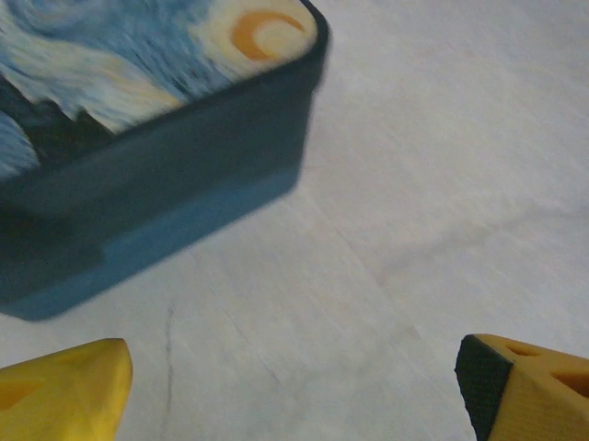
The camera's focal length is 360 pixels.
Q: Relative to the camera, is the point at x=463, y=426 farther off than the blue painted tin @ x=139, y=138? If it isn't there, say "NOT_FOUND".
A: Yes.
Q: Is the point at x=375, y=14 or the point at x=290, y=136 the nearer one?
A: The point at x=290, y=136.
